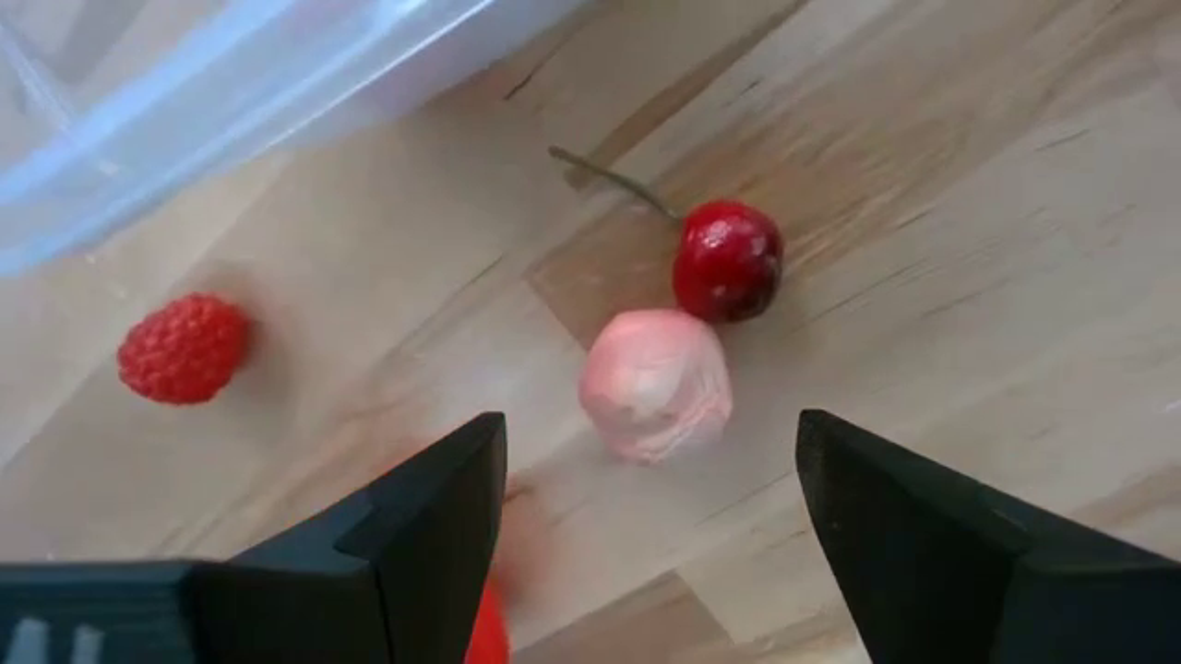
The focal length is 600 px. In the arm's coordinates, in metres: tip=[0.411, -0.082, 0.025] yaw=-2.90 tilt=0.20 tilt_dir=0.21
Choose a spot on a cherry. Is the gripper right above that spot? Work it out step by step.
Cherry: pixel (727, 266)
Where the gripper would land: (663, 424)
Error right in the picture ≈ 0.010 m
Error up in the picture ≈ 0.028 m
Picture right, in the arm's axes = (cos(yaw), sin(yaw)) = (cos(-2.90), sin(-2.90)) = (-0.971, -0.239)
Picture up, in the arm's axes = (-sin(yaw), cos(yaw)) = (0.239, -0.971)
Move = error right × picture right + error up × picture up = 0.010 × (-0.971, -0.239) + 0.028 × (0.239, -0.971) = (-0.003, -0.030) m
Target = tip + move = (0.411, -0.082) + (-0.003, -0.030) = (0.408, -0.112) m
Distance to move = √((-0.003)² + (-0.030)²) = 0.030 m
Lined up (within 0.02 m)? 0.030 ≥ 0.02, so no
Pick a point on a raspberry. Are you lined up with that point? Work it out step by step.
Raspberry: pixel (181, 351)
Where the gripper would land: (663, 424)
Error right in the picture ≈ -0.110 m
Error up in the picture ≈ 0.004 m
Picture right, in the arm's axes = (cos(yaw), sin(yaw)) = (cos(-2.90), sin(-2.90)) = (-0.971, -0.239)
Picture up, in the arm's axes = (-sin(yaw), cos(yaw)) = (0.239, -0.971)
Move = error right × picture right + error up × picture up = -0.110 × (-0.971, -0.239) + 0.004 × (0.239, -0.971) = (0.108, 0.022) m
Target = tip + move = (0.411, -0.082) + (0.108, 0.022) = (0.519, -0.060) m
Distance to move = √(0.108² + 0.022²) = 0.110 m
Lined up (within 0.02 m)? 0.110 ≥ 0.02, so no
